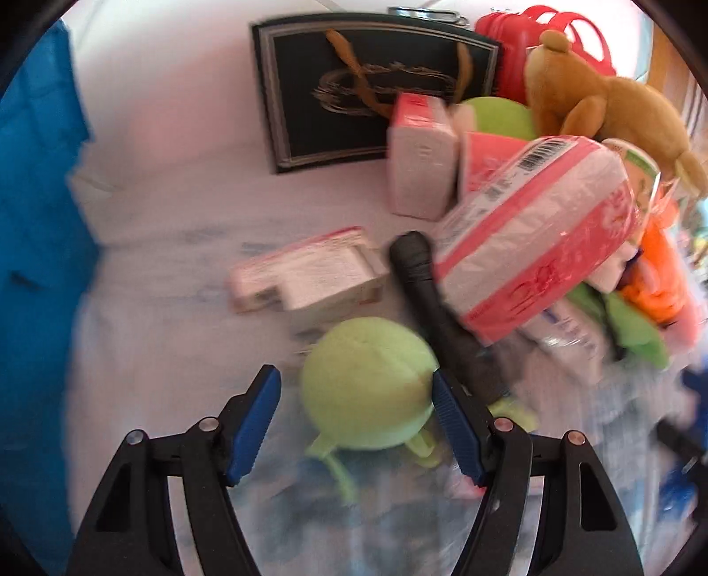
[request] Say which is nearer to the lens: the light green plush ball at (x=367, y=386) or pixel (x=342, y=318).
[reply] the light green plush ball at (x=367, y=386)
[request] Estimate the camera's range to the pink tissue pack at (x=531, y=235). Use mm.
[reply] 101 millimeters
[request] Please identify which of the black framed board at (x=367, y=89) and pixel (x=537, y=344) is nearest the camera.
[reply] pixel (x=537, y=344)
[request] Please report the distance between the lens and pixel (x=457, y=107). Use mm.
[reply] 215 millimeters
